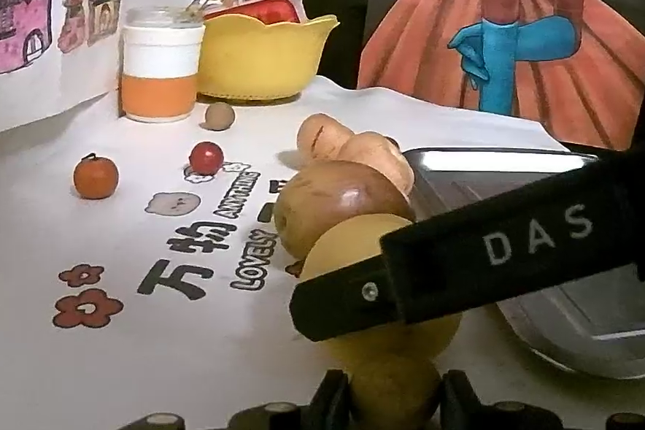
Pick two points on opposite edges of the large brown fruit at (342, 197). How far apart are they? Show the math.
Real span ≈ 5.7 cm
Edge pixels: (274, 222), (390, 181)
Span in pixels = √((390 − 274)² + (222 − 181)²) = 123 px
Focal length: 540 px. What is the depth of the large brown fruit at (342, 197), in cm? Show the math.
Distance from the camera = focal length × real span ÷ span in pixels = 540 × 5.7 ÷ 123 = 25.0 cm
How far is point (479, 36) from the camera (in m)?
0.948
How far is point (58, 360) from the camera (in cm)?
16.7
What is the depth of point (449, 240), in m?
0.100
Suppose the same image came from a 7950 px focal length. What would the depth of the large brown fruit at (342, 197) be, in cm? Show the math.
Distance from the camera = focal length × real span ÷ span in pixels = 7950 × 5.7 ÷ 123 = 368.4 cm
